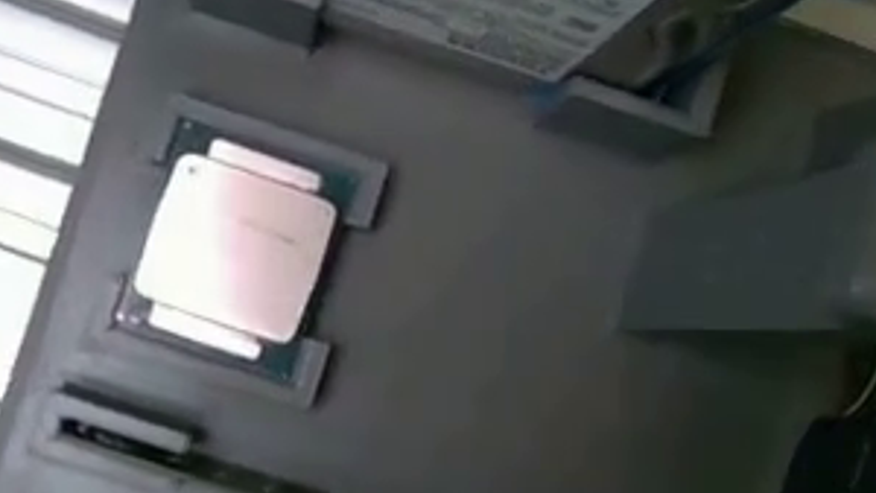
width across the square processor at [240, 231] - 42 mm
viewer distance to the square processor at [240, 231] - 284 mm
